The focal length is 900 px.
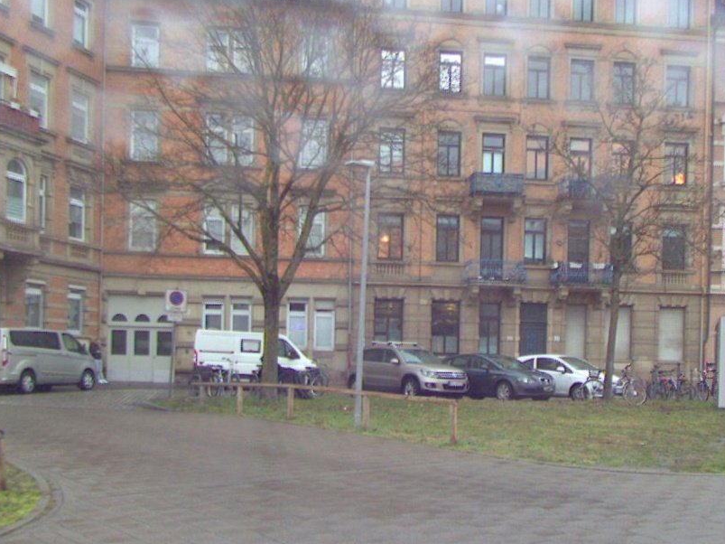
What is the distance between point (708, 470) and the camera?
433 inches

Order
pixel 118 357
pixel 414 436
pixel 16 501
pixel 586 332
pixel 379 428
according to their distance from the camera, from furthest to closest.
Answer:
pixel 586 332, pixel 118 357, pixel 379 428, pixel 414 436, pixel 16 501

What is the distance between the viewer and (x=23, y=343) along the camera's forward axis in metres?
26.9

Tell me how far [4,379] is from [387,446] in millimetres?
17358

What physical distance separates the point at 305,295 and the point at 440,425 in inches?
851

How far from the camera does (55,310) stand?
34245mm

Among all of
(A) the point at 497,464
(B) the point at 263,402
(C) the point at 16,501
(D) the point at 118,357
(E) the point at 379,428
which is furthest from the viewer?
(D) the point at 118,357

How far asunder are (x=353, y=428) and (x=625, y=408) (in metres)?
9.75

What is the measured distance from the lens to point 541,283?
3904cm

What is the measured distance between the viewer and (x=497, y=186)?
38210 mm

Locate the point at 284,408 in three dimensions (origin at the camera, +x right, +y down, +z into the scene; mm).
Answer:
(-1640, 2784, 18770)

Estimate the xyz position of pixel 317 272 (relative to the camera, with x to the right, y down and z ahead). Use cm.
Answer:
(-191, 6, 3803)

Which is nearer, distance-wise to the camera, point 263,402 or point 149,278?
point 263,402

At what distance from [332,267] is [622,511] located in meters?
30.2

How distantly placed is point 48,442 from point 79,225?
24.8 metres

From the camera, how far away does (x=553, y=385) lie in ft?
82.7

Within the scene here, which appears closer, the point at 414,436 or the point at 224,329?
the point at 414,436

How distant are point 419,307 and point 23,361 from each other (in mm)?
17253

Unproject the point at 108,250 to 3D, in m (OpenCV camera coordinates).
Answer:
(-10.41, -0.78, 37.00)

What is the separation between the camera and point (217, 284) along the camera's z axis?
123 ft

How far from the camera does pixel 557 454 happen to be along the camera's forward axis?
12.0 meters

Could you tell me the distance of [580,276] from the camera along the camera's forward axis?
3954 centimetres

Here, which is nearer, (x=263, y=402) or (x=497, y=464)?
(x=497, y=464)
